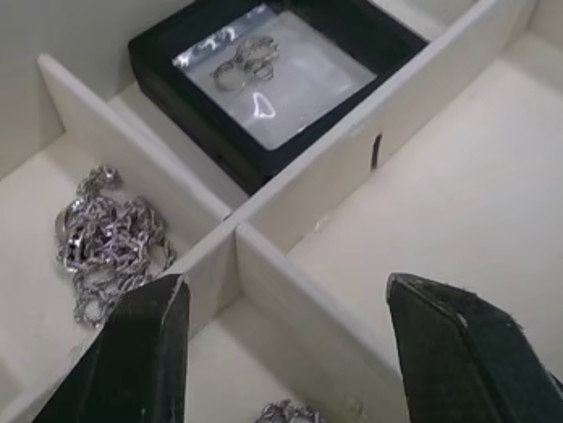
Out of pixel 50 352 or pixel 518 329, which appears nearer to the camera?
pixel 518 329

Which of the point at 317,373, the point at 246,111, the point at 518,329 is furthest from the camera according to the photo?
the point at 246,111

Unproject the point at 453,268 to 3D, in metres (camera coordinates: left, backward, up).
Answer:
(-0.048, -0.182, -0.016)

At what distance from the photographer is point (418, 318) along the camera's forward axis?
0.294ft

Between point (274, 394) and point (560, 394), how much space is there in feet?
0.317

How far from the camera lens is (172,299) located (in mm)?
87

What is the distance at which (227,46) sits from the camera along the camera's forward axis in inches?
8.13

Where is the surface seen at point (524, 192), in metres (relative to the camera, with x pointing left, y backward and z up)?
(-0.072, -0.194, 0.006)

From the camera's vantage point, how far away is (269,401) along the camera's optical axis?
15.7 centimetres

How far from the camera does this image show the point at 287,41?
0.687ft

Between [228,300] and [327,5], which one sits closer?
[228,300]

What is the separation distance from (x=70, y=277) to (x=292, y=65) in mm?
95

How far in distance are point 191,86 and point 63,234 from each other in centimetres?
5.6

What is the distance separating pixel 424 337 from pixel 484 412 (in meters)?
0.019

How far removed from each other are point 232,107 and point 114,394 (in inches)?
5.36

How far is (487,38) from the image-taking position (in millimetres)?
195

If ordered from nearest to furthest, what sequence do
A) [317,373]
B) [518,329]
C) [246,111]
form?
[518,329] < [317,373] < [246,111]

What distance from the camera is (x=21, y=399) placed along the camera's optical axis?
0.120 m

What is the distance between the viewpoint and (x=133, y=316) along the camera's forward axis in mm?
80

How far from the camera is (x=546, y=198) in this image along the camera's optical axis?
0.192 m

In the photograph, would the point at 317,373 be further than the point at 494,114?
No

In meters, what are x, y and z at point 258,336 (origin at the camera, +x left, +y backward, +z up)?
(0.006, -0.164, -0.032)

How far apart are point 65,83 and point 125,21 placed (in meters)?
0.033
